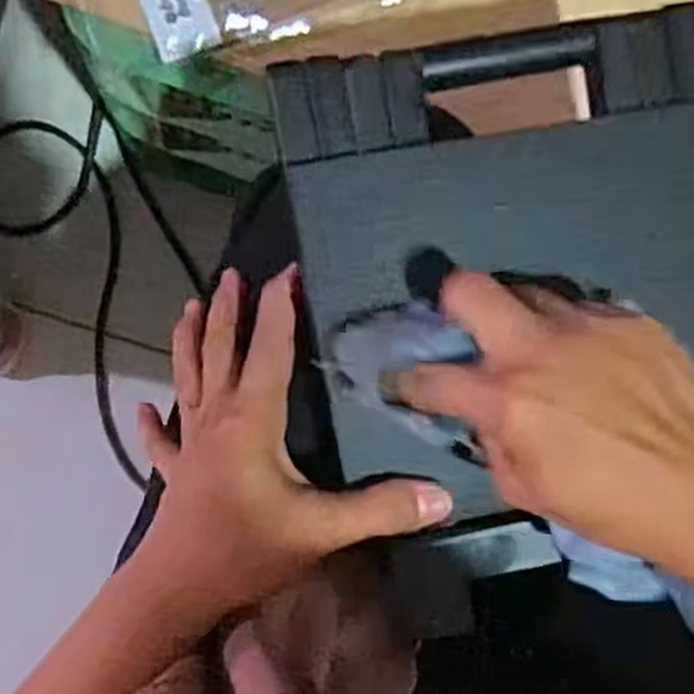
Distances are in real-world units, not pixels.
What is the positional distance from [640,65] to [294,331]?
0.189 metres

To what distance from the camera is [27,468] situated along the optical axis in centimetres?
89.5

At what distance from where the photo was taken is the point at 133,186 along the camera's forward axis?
2.750ft

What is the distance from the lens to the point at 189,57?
0.536 meters

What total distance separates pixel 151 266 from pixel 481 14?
408mm

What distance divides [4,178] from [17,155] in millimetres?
24

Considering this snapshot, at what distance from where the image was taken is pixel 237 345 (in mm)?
414

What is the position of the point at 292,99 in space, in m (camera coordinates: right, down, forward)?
(-0.023, -0.100, 0.384)

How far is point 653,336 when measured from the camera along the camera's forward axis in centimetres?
33.4

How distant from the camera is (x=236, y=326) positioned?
0.422 meters

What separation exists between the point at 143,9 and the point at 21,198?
373 mm

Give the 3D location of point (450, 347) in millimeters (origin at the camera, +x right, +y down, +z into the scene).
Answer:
(38, 1, 341)

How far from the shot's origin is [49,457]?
0.899 meters

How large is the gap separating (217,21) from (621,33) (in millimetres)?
232

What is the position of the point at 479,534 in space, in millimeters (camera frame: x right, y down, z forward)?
(56, 80, 384)

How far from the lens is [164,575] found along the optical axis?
1.109ft

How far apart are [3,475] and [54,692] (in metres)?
0.613

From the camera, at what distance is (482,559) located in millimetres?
383
